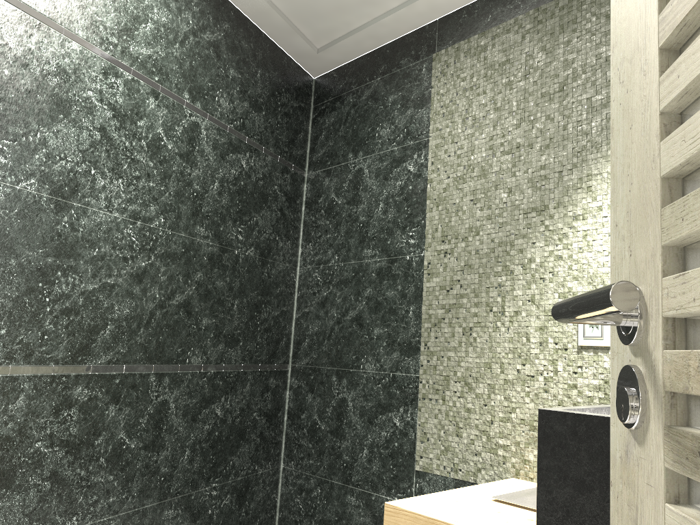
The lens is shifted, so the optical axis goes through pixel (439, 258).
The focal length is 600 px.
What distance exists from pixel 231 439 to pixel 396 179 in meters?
1.49

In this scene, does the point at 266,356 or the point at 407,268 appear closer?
the point at 407,268

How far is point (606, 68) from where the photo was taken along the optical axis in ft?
7.30

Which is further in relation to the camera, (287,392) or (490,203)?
(287,392)

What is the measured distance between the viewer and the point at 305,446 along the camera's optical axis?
10.4 feet

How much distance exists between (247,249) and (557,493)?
2093mm

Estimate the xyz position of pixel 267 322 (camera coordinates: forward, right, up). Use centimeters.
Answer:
(316, -91, -34)

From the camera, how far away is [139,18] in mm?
2328

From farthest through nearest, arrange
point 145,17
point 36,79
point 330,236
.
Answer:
point 330,236, point 145,17, point 36,79

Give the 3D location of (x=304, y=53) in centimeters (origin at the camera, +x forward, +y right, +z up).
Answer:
(335, -76, 115)

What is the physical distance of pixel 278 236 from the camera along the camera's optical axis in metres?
3.27

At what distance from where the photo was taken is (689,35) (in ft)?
1.84

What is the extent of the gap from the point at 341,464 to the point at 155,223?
1.43m

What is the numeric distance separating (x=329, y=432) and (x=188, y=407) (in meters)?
0.74

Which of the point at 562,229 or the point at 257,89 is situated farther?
the point at 257,89

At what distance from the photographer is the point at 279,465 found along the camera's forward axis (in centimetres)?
327

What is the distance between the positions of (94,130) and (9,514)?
4.19ft

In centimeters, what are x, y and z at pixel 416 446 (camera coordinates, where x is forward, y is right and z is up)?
(261, -10, -82)

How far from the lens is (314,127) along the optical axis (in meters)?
3.57

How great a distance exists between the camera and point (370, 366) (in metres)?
2.90

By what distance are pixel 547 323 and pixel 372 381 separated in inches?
40.4

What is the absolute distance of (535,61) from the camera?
2463 mm

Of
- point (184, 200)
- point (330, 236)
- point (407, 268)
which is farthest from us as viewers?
point (330, 236)
